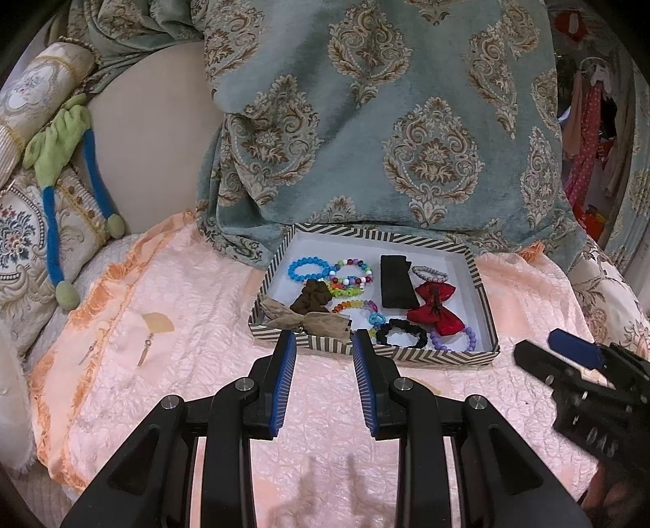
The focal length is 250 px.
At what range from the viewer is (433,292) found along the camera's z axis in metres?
0.355

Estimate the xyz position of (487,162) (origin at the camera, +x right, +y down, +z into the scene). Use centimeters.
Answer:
(33.1, -22.5, 39.6)

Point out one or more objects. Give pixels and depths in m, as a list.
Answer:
- box (485, 321): 0.309 m

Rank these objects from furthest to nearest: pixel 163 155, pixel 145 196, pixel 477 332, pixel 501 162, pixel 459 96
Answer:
pixel 145 196
pixel 163 155
pixel 501 162
pixel 459 96
pixel 477 332

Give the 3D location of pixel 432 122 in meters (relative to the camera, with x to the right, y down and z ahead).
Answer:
(0.209, -0.294, 0.393)

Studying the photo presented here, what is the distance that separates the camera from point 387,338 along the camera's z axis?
0.311 metres

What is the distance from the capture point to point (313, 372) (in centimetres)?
28.1

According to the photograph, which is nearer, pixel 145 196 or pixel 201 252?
pixel 201 252

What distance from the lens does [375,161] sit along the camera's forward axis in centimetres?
42.2

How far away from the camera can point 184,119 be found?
42.1cm

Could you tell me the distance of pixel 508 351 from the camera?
286 mm

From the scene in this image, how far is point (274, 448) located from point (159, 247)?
452mm

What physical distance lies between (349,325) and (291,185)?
291mm

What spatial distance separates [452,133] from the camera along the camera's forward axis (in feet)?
1.283

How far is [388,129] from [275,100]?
21.1 centimetres

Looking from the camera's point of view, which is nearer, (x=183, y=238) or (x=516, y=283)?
(x=516, y=283)

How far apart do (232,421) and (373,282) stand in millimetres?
351

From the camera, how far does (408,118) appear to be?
1.275 ft
